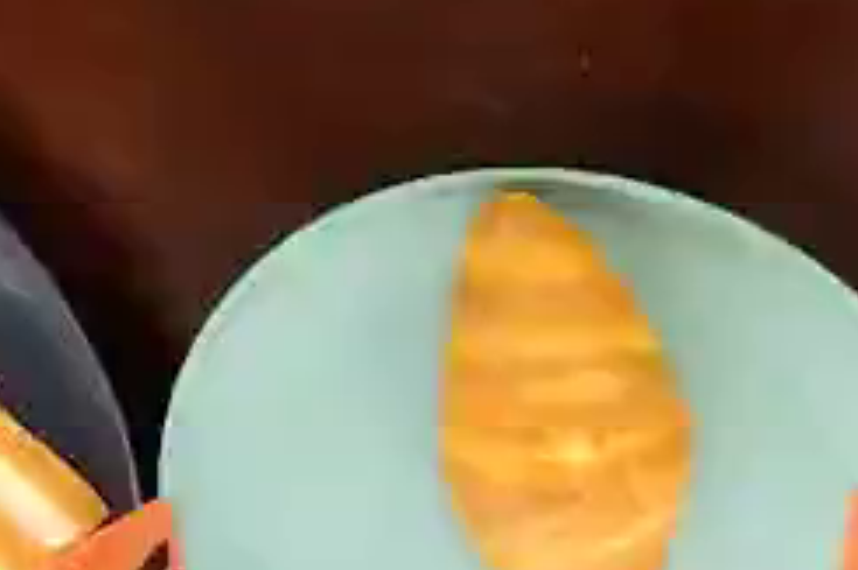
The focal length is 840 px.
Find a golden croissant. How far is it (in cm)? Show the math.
Pixel: (562, 403)
Edges: (443, 430), (688, 430)
Size in the image = 688 − 443 = 245 px
Actual size ≈ 6.2 cm
Depth = focal length × actual size / size in the image = 840 × 6.2 / 245 = 21.3 cm
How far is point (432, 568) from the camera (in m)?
0.278
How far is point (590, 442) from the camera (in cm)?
20.2
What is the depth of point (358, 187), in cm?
24.2
